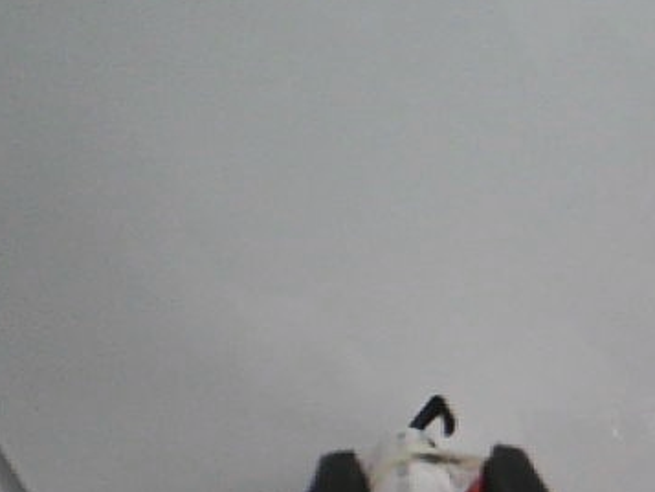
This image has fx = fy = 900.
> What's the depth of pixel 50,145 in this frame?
27.4 centimetres
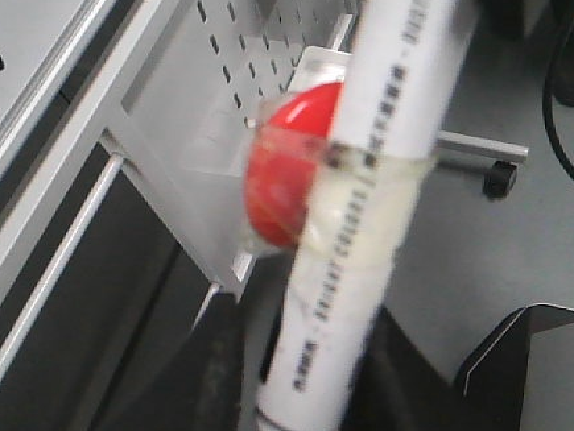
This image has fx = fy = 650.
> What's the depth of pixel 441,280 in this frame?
108.3 centimetres
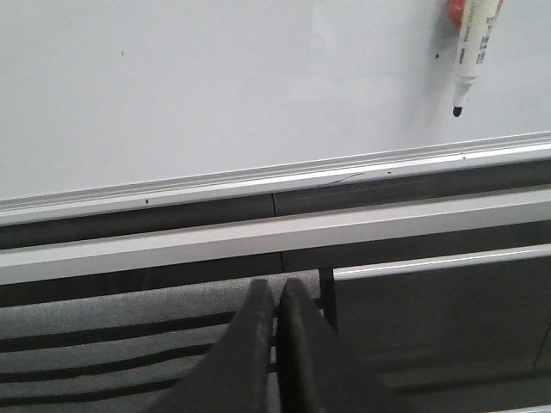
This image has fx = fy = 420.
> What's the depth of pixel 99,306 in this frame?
36.8 centimetres
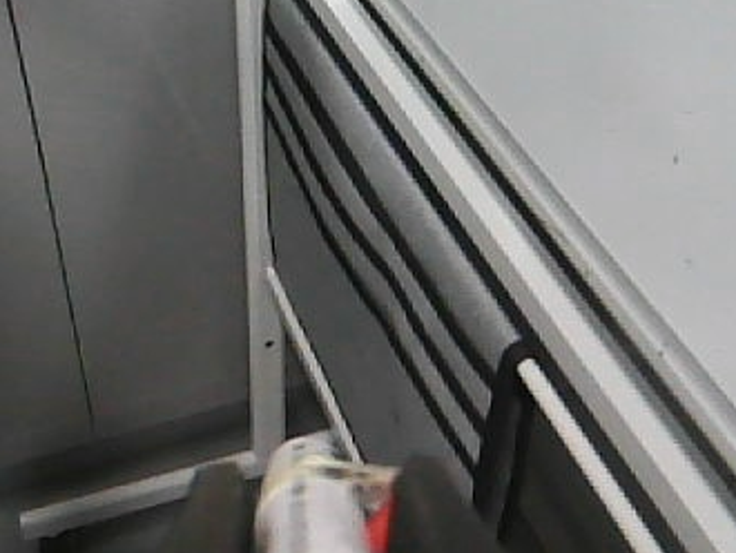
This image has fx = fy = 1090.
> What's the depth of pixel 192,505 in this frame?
10.1 centimetres
